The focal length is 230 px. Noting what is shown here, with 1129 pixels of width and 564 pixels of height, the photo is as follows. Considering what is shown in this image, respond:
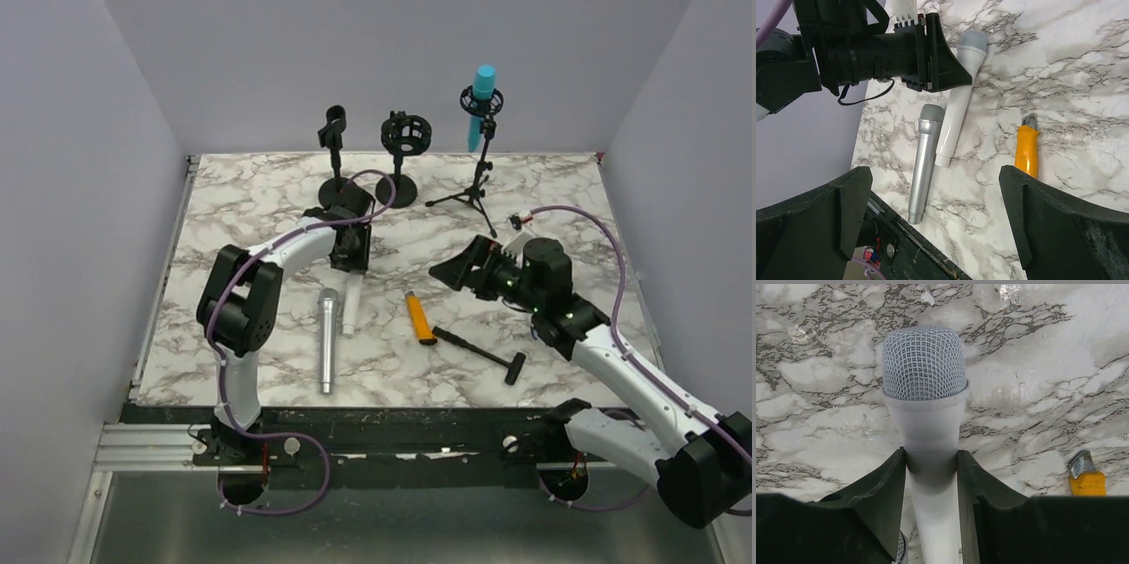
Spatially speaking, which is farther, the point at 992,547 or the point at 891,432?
the point at 891,432

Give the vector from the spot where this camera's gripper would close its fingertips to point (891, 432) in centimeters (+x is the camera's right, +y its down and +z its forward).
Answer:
(-3.2, -1.5, 1.7)

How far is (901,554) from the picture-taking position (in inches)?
6.89

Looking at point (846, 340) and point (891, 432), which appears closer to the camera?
point (846, 340)

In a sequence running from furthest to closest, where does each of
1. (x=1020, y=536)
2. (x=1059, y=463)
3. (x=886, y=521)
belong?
1. (x=1059, y=463)
2. (x=886, y=521)
3. (x=1020, y=536)

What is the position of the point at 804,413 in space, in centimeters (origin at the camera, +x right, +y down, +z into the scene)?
(-9.4, -0.9, 15.2)

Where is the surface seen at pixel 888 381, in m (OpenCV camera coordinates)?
(-0.027, -0.022, 0.112)

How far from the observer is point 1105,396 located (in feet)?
0.572

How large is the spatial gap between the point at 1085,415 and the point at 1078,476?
0.054m

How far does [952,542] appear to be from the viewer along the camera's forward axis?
17.1 cm

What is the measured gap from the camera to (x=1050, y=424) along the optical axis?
17.9 cm

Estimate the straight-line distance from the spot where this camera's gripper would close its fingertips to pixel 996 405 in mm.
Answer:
59

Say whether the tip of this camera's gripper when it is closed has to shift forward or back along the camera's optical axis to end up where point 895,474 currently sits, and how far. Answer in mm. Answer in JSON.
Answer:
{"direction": "back", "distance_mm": 45}

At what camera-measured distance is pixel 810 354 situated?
137 millimetres

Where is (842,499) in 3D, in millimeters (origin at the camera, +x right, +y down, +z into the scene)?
(-32, 23, 71)

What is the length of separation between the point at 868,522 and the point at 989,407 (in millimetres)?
124

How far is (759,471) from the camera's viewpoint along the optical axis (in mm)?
166

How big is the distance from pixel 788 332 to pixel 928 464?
0.365ft

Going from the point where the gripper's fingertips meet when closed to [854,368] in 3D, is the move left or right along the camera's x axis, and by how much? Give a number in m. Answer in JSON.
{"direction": "left", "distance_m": 0.050}

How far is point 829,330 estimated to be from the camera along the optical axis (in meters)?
0.133

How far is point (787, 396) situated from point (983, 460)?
0.481 ft

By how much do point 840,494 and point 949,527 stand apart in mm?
105

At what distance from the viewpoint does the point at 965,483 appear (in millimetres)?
96

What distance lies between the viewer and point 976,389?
6.27 inches

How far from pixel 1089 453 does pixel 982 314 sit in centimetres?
14.6

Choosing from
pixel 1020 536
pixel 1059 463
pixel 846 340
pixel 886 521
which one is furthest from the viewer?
pixel 1059 463

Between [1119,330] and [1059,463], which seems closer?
[1119,330]
